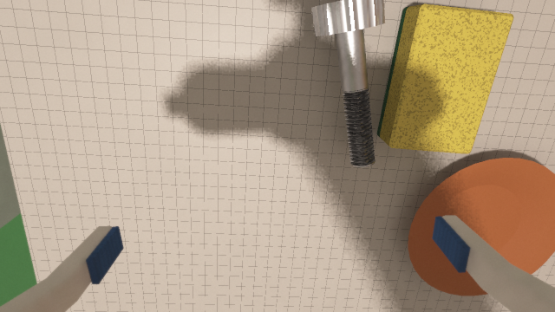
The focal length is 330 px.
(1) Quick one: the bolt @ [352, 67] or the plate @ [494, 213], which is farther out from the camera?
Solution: the plate
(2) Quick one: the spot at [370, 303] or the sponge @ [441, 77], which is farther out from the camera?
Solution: the spot at [370, 303]
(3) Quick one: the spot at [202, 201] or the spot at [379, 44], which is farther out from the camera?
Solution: the spot at [202, 201]
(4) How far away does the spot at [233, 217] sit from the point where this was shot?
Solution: approx. 30.9 centimeters
